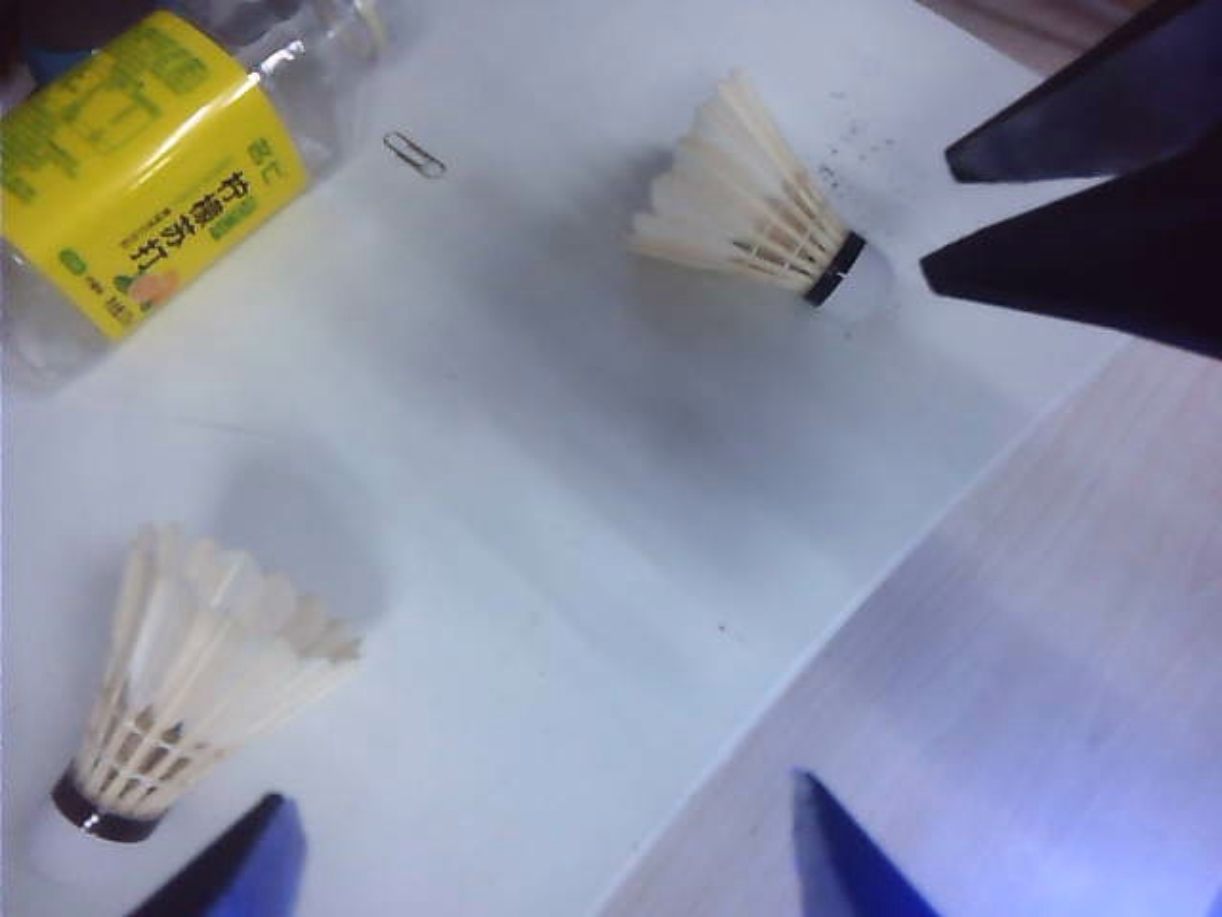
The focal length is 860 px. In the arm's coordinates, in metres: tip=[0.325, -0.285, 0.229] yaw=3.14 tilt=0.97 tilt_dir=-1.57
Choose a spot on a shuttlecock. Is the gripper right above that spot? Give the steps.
Shuttlecock: pixel (739, 209)
Going straight down, the gripper lands at: (593, 863)
Error right in the image ≈ 0.042 m
Error up in the image ≈ 0.184 m
Image right, in the arm's axes = (cos(yaw), sin(yaw)) = (cos(3.14), sin(3.14)) = (-1.000, 0.002)
Image up, in the arm's axes = (-sin(yaw), cos(yaw)) = (-0.002, -1.000)
Move = error right × image right + error up × image up = 0.042 × (-1.000, 0.002) + 0.184 × (-0.002, -1.000) = (-0.042, -0.184) m
Target = tip + move = (0.325, -0.285) + (-0.042, -0.184) = (0.283, -0.469) m
Distance to move = √((-0.042)² + (-0.184)²) = 0.189 m
Lined up (within 0.02 m)? 0.189 ≥ 0.02, so no
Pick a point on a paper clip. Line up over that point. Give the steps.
Paper clip: pixel (401, 144)
Going straight down, the gripper lands at: (593, 863)
Error right in the image ≈ -0.078 m
Error up in the image ≈ 0.242 m
Image right, in the arm's axes = (cos(yaw), sin(yaw)) = (cos(3.14), sin(3.14)) = (-1.000, 0.002)
Image up, in the arm's axes = (-sin(yaw), cos(yaw)) = (-0.002, -1.000)
Move = error right × image right + error up × image up = -0.078 × (-1.000, 0.002) + 0.242 × (-0.002, -1.000) = (0.078, -0.242) m
Target = tip + move = (0.325, -0.285) + (0.078, -0.242) = (0.403, -0.527) m
Distance to move = √(0.078² + (-0.242)²) = 0.254 m
Lined up before moving (within 0.02 m)? 0.254 ≥ 0.02, so no
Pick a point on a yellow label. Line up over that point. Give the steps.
Yellow label: pixel (155, 153)
Going straight down, the gripper lands at: (593, 863)
Error right in the image ≈ -0.130 m
Error up in the image ≈ 0.182 m
Image right, in the arm's axes = (cos(yaw), sin(yaw)) = (cos(3.14), sin(3.14)) = (-1.000, 0.002)
Image up, in the arm's axes = (-sin(yaw), cos(yaw)) = (-0.002, -1.000)
Move = error right × image right + error up × image up = -0.130 × (-1.000, 0.002) + 0.182 × (-0.002, -1.000) = (0.130, -0.182) m
Target = tip + move = (0.325, -0.285) + (0.130, -0.182) = (0.455, -0.467) m
Distance to move = √(0.130² + (-0.182)²) = 0.224 m
Lined up before moving (within 0.02 m)? 0.224 ≥ 0.02, so no
